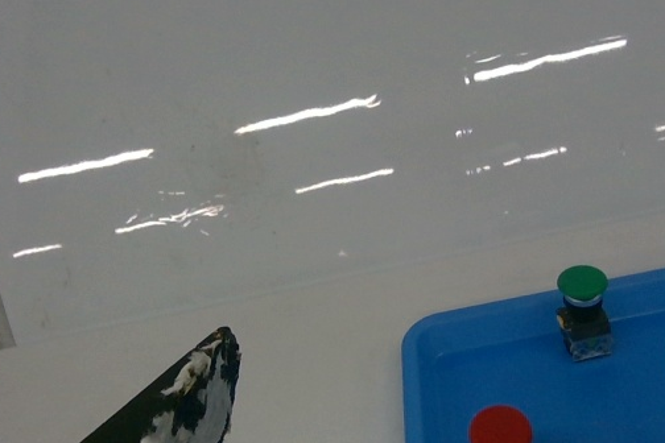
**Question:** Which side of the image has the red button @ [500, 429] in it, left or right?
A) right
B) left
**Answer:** A)

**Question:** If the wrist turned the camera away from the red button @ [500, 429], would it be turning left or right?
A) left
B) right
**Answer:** A)

